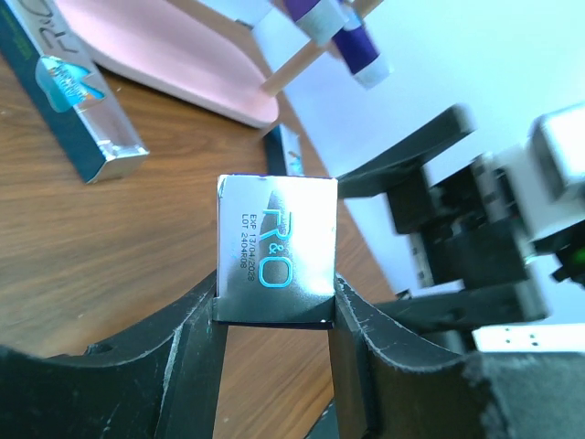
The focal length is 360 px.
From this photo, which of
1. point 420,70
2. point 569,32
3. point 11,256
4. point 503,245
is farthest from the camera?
point 420,70

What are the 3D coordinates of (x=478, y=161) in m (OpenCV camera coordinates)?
(0.121, -0.041, 0.238)

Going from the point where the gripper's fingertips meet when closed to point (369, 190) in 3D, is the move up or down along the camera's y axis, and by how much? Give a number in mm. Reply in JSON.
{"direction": "up", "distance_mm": 50}

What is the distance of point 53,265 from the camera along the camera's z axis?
262mm

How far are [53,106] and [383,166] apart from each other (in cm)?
28.3

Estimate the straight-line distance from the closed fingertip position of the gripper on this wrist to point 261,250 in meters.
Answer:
0.04

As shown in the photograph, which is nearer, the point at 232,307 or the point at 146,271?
the point at 232,307

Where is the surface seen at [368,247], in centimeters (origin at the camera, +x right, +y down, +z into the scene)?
(14.9, 5.3, 75.7)

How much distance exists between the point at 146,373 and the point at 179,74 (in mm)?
474

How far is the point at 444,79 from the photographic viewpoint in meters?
0.70

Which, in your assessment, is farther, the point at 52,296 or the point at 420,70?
the point at 420,70

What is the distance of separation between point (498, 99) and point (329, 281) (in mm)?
697

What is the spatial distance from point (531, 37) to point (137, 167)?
0.69 metres

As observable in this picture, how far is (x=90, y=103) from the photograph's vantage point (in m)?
0.31

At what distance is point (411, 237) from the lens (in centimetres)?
29.3

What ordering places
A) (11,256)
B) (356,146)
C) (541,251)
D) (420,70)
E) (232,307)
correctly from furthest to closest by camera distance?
(356,146)
(420,70)
(541,251)
(11,256)
(232,307)

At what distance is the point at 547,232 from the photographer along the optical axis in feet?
0.70

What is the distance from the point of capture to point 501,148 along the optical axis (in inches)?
26.14

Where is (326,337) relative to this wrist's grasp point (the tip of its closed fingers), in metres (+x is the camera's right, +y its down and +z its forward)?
(0.047, 0.131, 0.336)

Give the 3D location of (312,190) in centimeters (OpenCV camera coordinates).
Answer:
(0.5, -1.0, 11.7)

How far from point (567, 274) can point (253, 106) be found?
0.47 meters

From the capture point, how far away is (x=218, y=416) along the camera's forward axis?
306mm

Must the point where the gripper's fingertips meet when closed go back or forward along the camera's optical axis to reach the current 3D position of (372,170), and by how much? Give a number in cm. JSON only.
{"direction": "forward", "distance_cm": 10.9}

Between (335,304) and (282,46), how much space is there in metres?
0.87

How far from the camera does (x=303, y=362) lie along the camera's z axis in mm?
423

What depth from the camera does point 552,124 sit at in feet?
0.60

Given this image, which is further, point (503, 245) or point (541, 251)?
point (541, 251)
